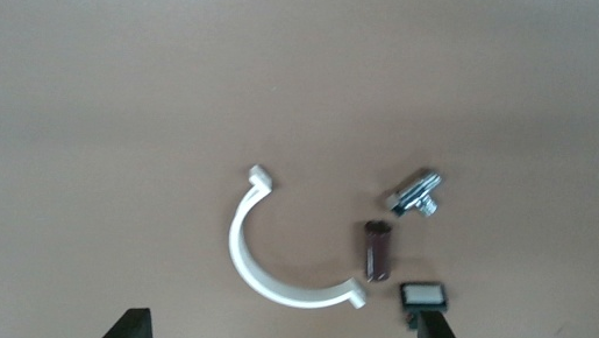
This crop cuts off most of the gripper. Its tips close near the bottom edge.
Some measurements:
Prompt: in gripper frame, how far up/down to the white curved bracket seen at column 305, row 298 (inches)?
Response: down 4.8 inches

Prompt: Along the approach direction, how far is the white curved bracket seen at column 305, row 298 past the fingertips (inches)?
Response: 13.5 inches

